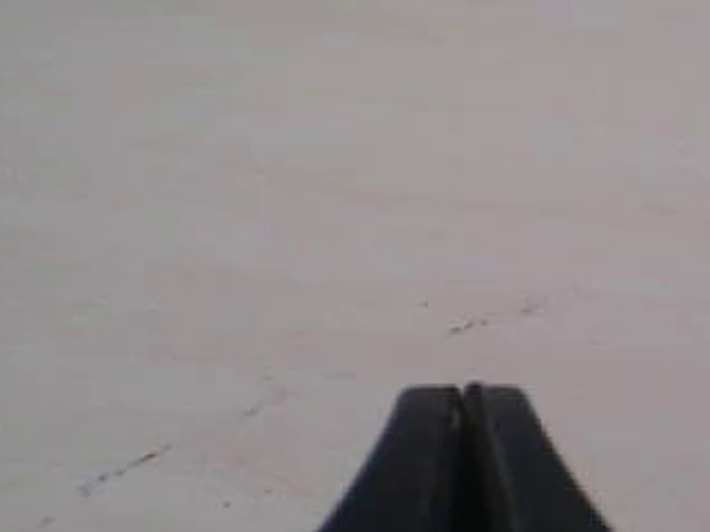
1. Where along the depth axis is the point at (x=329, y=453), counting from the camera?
~336 millimeters
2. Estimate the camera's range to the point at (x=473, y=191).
~437 millimeters
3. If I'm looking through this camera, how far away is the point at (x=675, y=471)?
~329 millimeters
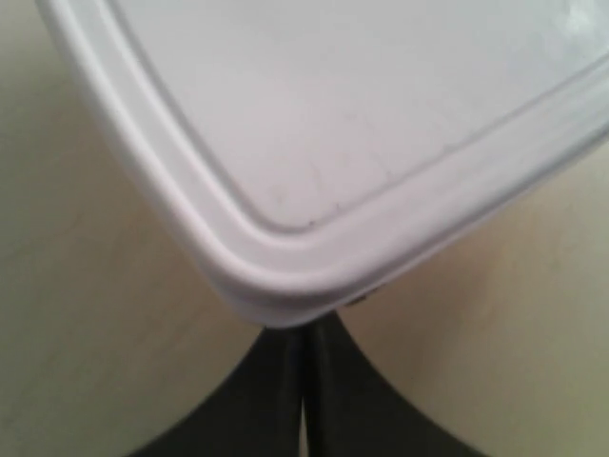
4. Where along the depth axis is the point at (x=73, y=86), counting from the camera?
~172 millimeters
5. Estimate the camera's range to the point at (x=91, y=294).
~153 millimeters
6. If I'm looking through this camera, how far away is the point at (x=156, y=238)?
~159 millimeters
